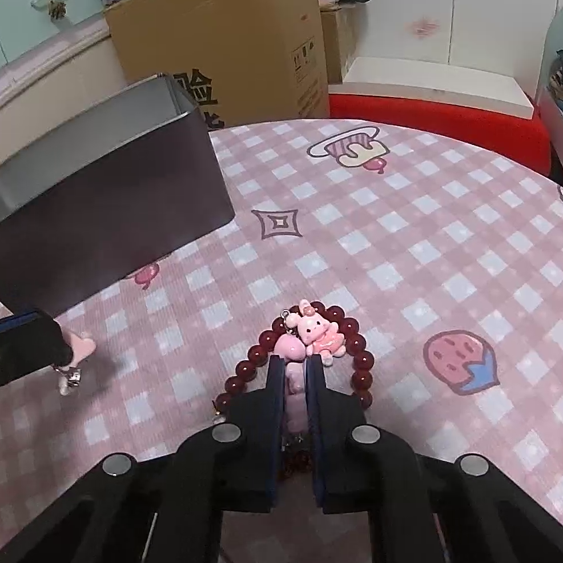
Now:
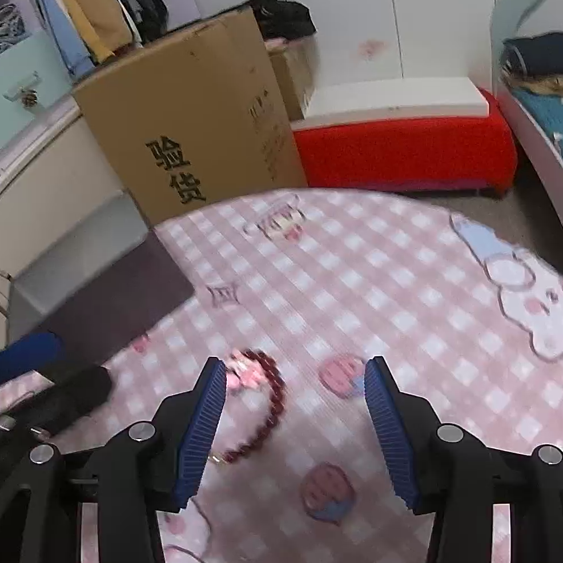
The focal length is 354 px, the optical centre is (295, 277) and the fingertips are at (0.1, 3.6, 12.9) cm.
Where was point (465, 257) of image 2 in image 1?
out of view
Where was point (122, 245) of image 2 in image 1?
[149, 127]
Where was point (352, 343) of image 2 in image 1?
[467, 316]
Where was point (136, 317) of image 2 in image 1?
[146, 240]
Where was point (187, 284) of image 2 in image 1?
[227, 202]
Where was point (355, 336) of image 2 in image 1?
[470, 307]
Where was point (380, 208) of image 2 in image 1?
[483, 161]
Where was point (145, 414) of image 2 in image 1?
[138, 378]
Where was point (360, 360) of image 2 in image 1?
[478, 340]
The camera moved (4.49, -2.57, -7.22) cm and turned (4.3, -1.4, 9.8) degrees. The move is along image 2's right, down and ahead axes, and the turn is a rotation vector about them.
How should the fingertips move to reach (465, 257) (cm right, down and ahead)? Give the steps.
Same point in image 1: out of view, so can't triangulate
Estimated depth ≈ 22.2 cm
Right of the camera ≈ 11.5 cm
Down from the camera ≈ -1.3 cm
From the fingertips = (right, down, depth) - fingertips = (11.5, -1.3, 22.2) - (0.1, 3.6, 12.9) = (11.4, -4.9, 9.3) cm
Would the fingertips close on that exact spot? no
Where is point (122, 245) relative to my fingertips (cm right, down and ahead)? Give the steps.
Same point in image 1: (149, 127)
Lens distortion: too large to triangulate
Estimated depth ≈ 30.2 cm
Right of the camera ≈ -16.2 cm
Down from the camera ≈ -3.0 cm
From the fingertips = (right, down, depth) - fingertips = (-16.2, -3.0, 30.2) - (0.1, 3.6, 12.9) = (-16.3, -6.6, 17.3) cm
Would the fingertips close on that exact spot? no
